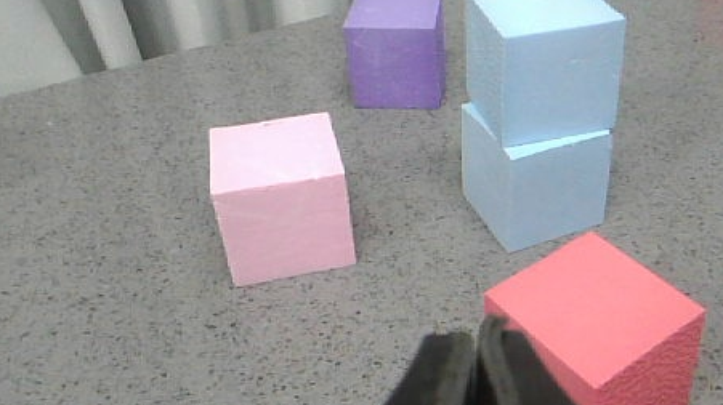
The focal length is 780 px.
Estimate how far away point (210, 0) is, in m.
0.625
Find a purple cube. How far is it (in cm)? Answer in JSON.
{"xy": [391, 28], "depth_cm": 50.3}
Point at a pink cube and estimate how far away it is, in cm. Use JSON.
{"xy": [281, 200], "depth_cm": 37.5}
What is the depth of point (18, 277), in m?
0.410
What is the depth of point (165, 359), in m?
0.364
